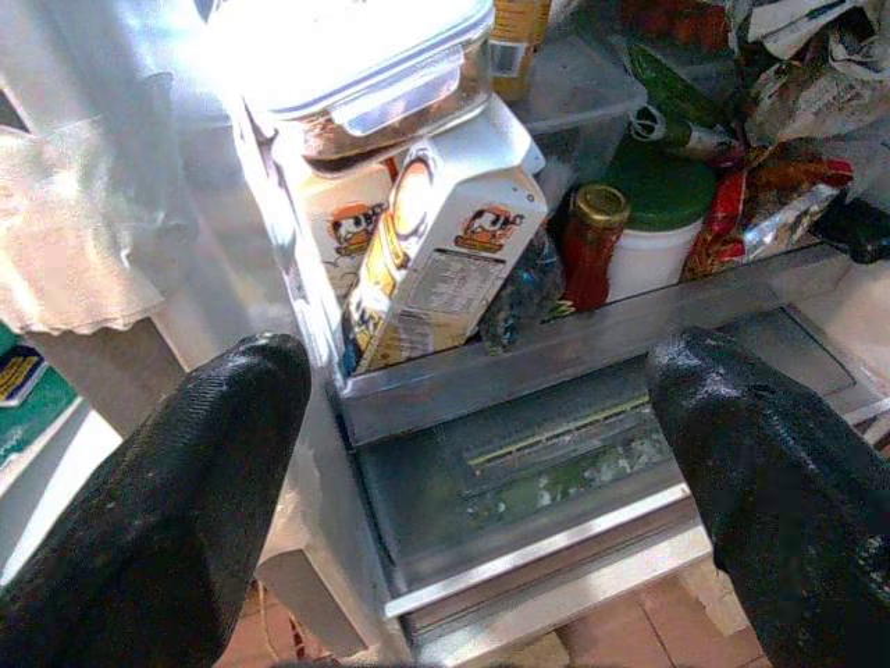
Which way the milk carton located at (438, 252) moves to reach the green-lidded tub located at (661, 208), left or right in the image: right.
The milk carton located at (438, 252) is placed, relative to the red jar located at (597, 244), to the left in this shot.
